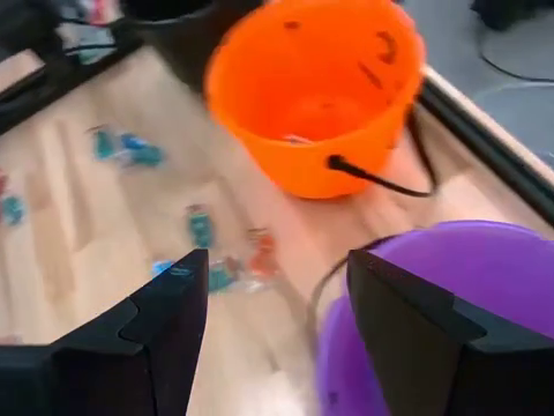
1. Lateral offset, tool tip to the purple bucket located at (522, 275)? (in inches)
right: 6.3
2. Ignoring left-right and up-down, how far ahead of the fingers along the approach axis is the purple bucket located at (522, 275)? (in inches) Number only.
4.3
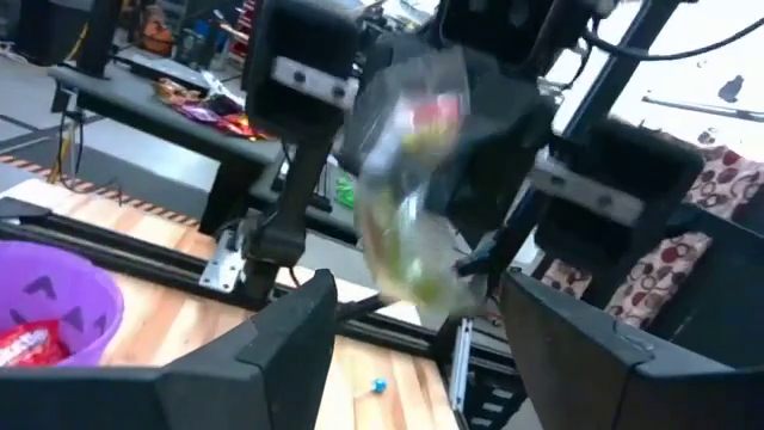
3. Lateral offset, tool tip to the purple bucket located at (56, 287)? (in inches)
left: 13.4
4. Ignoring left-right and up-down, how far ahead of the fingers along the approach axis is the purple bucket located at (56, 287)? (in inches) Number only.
9.4
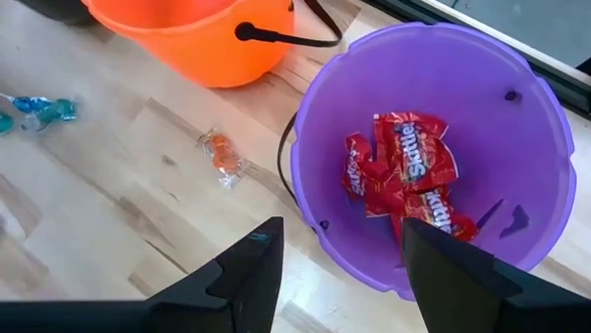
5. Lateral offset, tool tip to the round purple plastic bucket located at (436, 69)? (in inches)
right: 3.1
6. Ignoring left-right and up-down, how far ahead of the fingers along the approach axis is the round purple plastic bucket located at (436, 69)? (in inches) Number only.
6.6
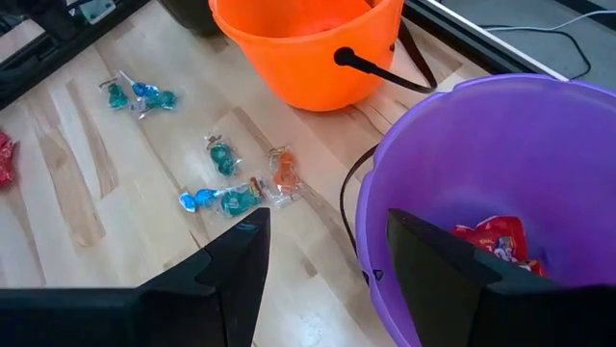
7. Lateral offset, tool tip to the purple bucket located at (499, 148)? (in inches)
right: 5.3
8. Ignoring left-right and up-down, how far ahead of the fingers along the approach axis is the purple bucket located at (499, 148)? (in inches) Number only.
5.1
